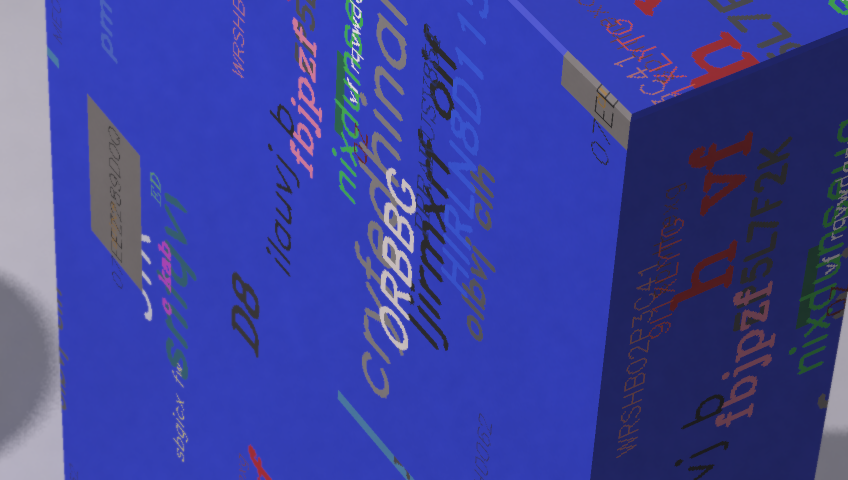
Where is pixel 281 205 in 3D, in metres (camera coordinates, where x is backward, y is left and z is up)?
(-0.694, 0.029, 0.007)

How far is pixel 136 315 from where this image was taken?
0.789 metres

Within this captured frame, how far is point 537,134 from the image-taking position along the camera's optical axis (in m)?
0.589

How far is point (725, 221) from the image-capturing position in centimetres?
59.2

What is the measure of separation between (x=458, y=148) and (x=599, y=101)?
2.20 inches

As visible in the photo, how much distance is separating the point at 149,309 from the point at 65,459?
10.2cm

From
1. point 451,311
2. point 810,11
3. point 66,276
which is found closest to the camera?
point 810,11

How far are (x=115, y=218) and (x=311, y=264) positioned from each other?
0.326 feet

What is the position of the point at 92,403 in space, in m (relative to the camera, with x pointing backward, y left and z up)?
(-0.837, 0.081, -0.040)

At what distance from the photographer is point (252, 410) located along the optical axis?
747 mm

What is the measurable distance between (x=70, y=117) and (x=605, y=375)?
0.718 feet

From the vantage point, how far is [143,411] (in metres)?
0.807

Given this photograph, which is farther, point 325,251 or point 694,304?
point 325,251

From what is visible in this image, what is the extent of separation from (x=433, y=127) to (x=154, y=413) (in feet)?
0.656

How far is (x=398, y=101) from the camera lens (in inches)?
24.84

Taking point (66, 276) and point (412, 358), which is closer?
point (412, 358)

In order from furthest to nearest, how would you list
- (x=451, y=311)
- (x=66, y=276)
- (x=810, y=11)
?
(x=66, y=276), (x=451, y=311), (x=810, y=11)

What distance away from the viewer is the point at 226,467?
2.536 ft

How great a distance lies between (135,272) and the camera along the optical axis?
0.780 m

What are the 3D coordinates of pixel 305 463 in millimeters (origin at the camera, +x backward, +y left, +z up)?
(-732, 25, -48)

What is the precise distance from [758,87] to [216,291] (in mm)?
199

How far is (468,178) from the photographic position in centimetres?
61.7

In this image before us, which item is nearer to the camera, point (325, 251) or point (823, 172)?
point (823, 172)
